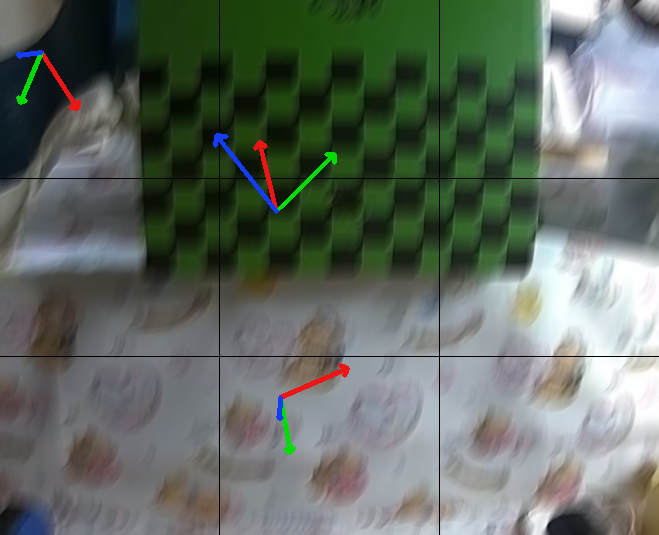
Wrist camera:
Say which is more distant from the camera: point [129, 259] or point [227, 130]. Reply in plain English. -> Point [129, 259], I'd say.
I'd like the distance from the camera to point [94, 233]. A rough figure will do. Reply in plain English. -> Around 354 mm.
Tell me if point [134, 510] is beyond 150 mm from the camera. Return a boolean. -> true
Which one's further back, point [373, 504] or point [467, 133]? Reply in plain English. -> Point [373, 504] is further away.
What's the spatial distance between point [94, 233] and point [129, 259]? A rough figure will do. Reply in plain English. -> 98 mm or so.
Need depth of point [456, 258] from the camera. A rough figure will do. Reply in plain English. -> That's 251 mm.
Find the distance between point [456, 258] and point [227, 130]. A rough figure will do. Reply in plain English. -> It comes to 111 mm.
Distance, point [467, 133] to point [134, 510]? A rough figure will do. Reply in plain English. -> 253 mm or so.
